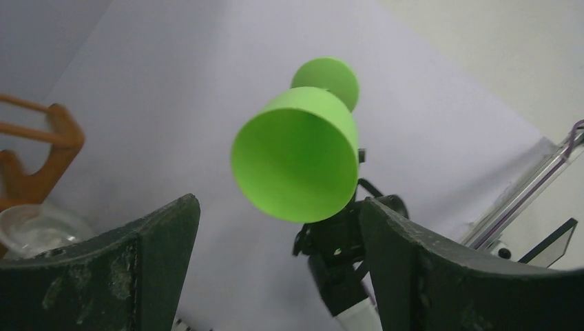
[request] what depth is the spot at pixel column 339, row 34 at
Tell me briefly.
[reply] The spot at pixel column 339, row 34 has a depth from the camera of 67.6 cm.
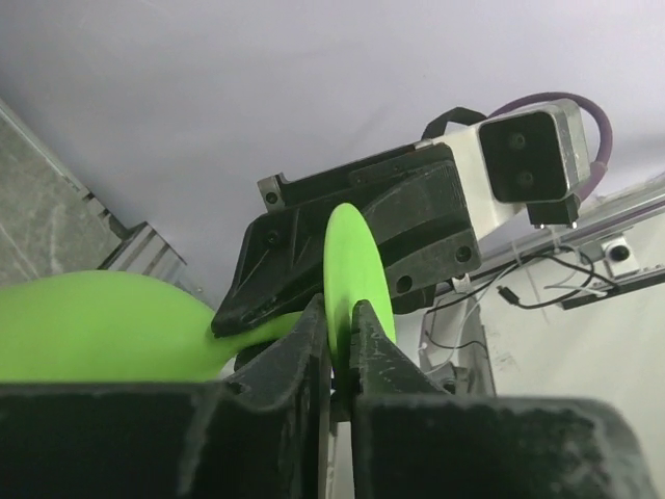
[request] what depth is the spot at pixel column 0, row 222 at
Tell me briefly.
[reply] The spot at pixel column 0, row 222 has a depth from the camera of 51.2 cm.
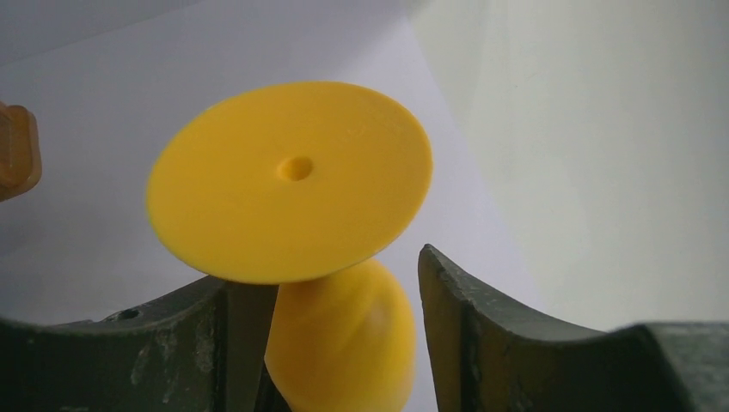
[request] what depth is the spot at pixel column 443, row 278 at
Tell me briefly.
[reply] The spot at pixel column 443, row 278 has a depth from the camera of 10.5 cm.
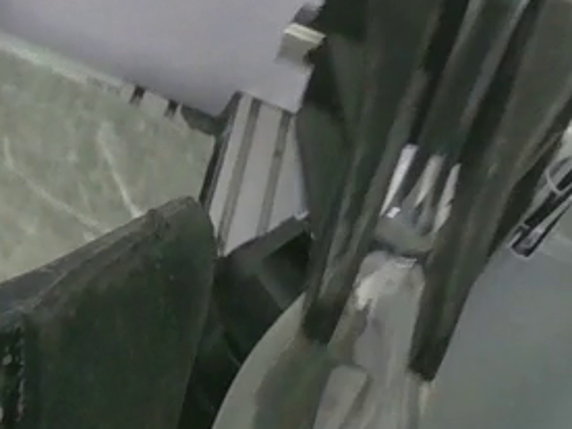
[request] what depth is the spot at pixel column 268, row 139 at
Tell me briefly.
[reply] The spot at pixel column 268, row 139 has a depth from the camera of 79.9 cm.
